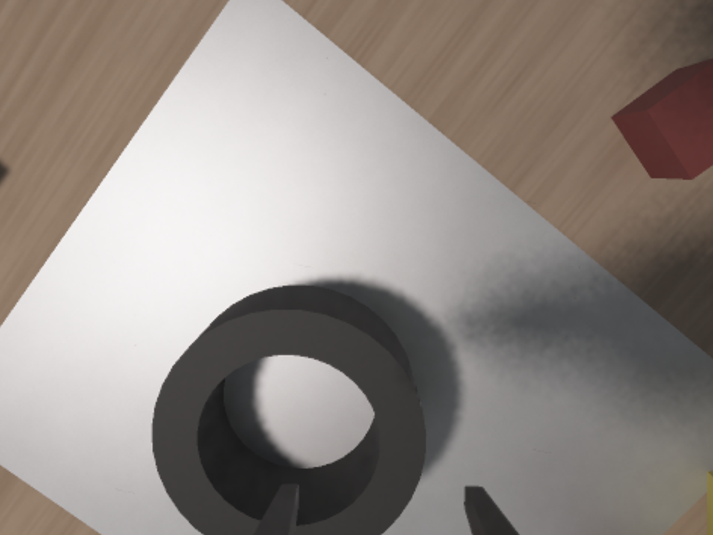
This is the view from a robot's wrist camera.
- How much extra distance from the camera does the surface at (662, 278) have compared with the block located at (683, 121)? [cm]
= 5
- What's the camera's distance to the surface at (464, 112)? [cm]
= 26
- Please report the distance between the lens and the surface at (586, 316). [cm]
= 28
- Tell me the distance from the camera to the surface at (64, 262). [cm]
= 28
